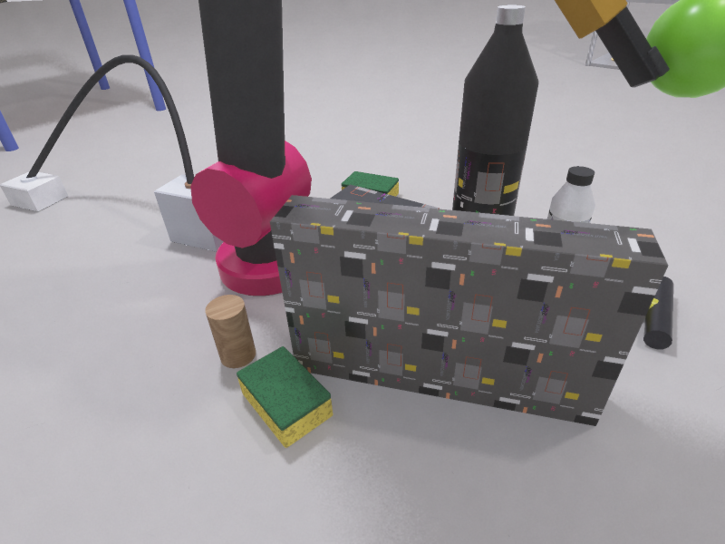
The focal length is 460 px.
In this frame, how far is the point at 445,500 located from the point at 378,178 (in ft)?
1.85

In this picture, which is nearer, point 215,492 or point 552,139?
point 215,492

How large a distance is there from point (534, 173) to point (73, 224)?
0.84 meters

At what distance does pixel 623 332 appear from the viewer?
1.185 ft

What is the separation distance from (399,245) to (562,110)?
1.03 m

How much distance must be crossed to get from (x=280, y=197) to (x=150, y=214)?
36.8 cm

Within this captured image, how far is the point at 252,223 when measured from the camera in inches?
21.13

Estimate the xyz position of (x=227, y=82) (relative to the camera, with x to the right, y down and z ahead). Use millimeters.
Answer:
(-137, -193, 462)

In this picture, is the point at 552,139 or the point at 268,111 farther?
the point at 552,139

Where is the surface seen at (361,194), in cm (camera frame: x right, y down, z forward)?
(-0.2, -12.8, 75.0)

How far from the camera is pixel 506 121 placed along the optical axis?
544 mm

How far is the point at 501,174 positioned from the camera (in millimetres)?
584

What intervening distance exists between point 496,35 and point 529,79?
63 millimetres

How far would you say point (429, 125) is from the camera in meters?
1.12

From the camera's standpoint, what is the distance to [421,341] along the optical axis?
0.42 m

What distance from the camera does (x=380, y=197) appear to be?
29.13 inches

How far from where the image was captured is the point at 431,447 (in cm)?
41.9

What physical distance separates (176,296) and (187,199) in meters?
0.14

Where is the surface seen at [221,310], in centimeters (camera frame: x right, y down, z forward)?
(-14.6, 4.0, 47.3)

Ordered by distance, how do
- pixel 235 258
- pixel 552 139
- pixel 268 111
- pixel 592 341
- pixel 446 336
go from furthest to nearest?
1. pixel 552 139
2. pixel 235 258
3. pixel 268 111
4. pixel 446 336
5. pixel 592 341

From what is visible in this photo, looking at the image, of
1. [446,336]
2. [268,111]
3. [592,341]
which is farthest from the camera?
[268,111]

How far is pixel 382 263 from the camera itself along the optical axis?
382 mm
